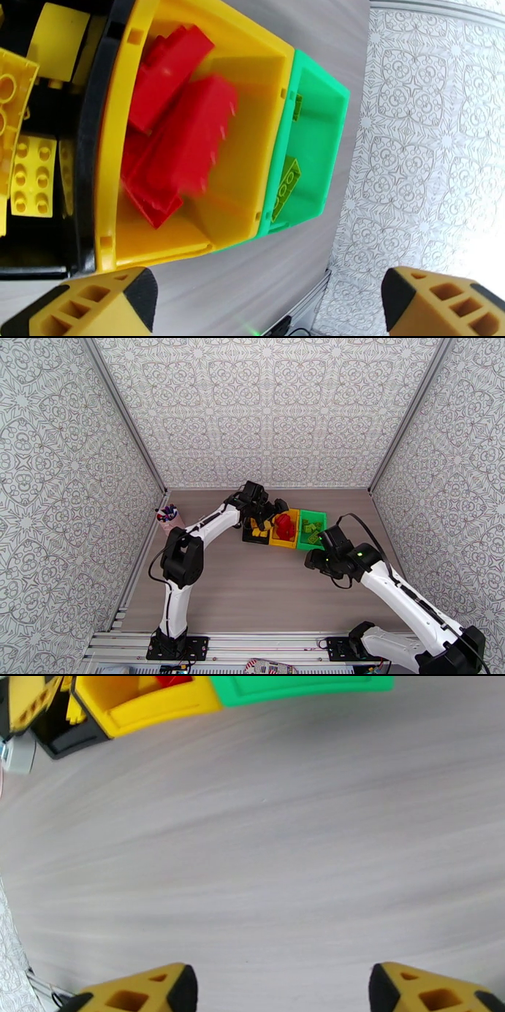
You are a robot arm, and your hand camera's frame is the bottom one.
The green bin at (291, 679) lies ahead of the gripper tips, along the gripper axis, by 15 cm.
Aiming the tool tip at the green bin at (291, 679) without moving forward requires 0 cm to the left and 9 cm up.
